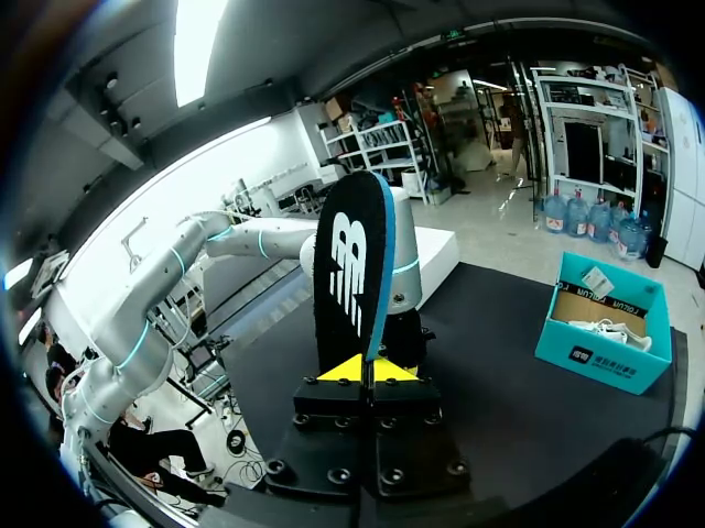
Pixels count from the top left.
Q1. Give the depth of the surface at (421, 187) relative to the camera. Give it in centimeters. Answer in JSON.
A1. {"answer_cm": 345.3}

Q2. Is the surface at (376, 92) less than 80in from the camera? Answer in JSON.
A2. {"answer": false}

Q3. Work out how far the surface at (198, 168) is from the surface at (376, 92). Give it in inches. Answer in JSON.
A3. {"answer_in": 137.5}

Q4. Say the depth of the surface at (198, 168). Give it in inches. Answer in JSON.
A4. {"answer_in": 127.4}

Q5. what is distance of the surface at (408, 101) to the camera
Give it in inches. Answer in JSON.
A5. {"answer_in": 104.8}

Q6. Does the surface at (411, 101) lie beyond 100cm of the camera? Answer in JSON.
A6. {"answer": true}

